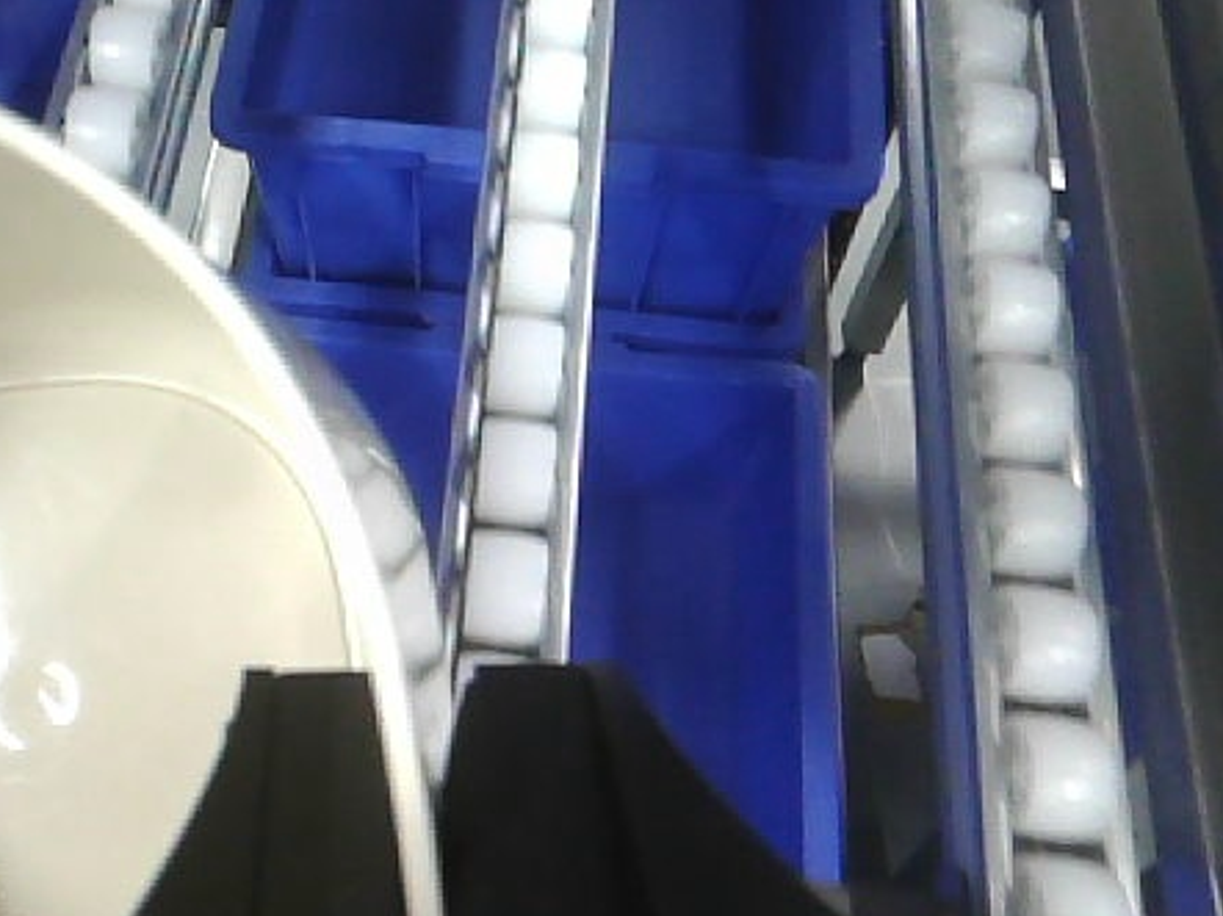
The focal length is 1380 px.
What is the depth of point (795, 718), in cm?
72.6
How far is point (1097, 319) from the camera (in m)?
0.428
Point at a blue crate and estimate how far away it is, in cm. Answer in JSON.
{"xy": [701, 563], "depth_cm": 91.3}
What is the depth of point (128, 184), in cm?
45.3
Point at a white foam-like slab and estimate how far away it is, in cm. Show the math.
Location: (1033, 505)
Opposite edges: (1037, 471), (1037, 579)
Apparent span = 579 - 471 = 108 px
Real span ≈ 3.0 cm
Distance = focal length * real span / apparent span = 1380 * 3.0 / 108 = 38.3 cm
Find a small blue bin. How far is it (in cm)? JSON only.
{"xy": [770, 103], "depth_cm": 83.6}
